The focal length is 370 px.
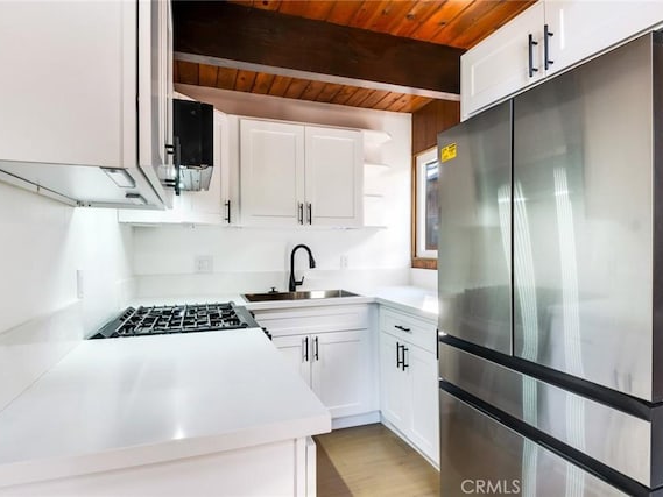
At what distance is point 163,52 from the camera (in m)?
0.95

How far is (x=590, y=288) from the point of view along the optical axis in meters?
1.04

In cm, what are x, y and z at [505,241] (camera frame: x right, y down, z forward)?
(61, -2, 132)

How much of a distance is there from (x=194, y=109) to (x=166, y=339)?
2.63ft

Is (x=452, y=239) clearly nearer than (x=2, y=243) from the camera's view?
No

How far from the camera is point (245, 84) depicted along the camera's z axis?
261cm

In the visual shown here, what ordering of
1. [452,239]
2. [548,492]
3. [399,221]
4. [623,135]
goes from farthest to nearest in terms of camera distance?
[399,221] > [452,239] > [548,492] > [623,135]

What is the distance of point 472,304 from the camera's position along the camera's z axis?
1.46 m

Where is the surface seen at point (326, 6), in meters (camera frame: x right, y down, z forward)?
(-0.02, -1.19, 1.83)

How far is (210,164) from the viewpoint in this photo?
1.19m

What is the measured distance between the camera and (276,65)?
1.91 metres

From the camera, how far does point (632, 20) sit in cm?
113

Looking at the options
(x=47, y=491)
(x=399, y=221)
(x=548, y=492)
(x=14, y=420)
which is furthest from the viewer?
(x=399, y=221)

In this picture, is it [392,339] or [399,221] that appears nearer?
[392,339]

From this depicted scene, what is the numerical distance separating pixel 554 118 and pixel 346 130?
68.7 inches

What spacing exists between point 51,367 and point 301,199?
5.91 ft

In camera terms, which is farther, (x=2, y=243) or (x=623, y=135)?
(x=623, y=135)

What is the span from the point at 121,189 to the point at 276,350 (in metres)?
0.64

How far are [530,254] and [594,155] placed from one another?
1.12ft

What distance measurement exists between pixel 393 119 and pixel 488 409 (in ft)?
8.05

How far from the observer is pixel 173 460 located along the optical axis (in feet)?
2.16

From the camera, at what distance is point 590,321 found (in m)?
1.04

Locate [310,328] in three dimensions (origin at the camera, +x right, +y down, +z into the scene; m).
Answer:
(-0.14, 0.52, 2.40)
